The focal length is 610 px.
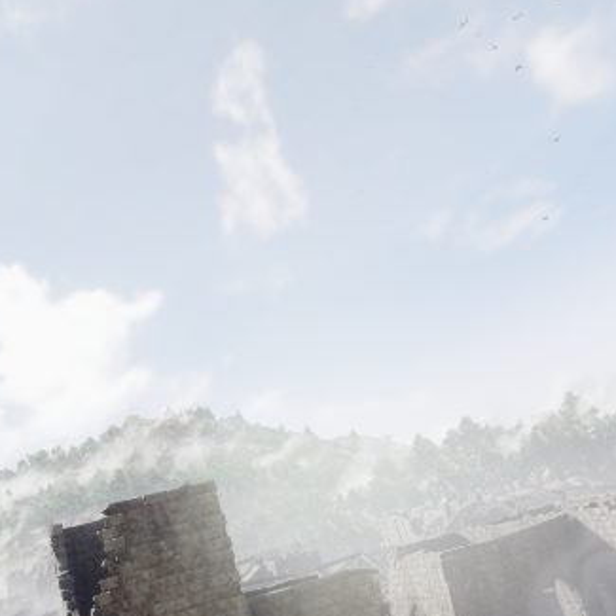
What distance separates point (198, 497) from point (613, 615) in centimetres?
2445

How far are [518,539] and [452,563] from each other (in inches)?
211

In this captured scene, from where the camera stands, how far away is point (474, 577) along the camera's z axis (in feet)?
109

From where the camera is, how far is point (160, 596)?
19005 millimetres

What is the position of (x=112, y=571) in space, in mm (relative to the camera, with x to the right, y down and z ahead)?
(-6645, 9097, 18726)

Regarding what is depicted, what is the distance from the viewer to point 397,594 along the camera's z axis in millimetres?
35792

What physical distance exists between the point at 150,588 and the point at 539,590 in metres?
24.9

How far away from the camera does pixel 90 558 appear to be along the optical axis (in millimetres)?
23377

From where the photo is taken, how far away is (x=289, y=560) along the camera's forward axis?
6249 centimetres

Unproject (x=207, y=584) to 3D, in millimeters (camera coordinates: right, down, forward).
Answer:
(-3539, 9885, 19836)

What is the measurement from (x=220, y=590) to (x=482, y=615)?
18.7 m

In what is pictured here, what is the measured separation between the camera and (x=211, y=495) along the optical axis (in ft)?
69.8

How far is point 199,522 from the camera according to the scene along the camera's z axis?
20702 millimetres

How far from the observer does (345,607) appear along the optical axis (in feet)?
74.3

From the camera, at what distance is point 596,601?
36.1 metres

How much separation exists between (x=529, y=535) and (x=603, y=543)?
3941 millimetres

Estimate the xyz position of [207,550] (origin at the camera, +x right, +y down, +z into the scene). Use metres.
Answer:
(-3.62, 8.84, 20.37)

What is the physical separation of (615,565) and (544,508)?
14.2 metres
